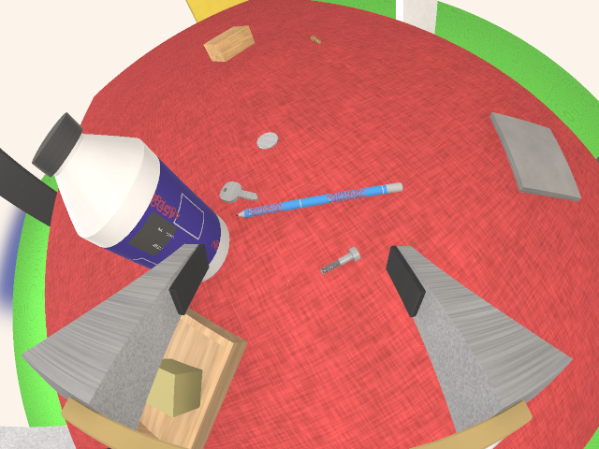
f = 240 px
[request] The surface at (387, 94) — depth?
[reply] It's 22.5 centimetres away.
[request] How far away from the viewer does the block at (176, 388) sit?
[reply] About 11.2 centimetres.
[request] Work out how far the pen at (322, 199) is from the camera's viewpoint.
[reply] Approximately 17.7 centimetres.
[request] what's the gap in depth from the coin at (267, 140) to the surface at (333, 36)
[reply] The surface at (333, 36) sits 9.4 centimetres further back.
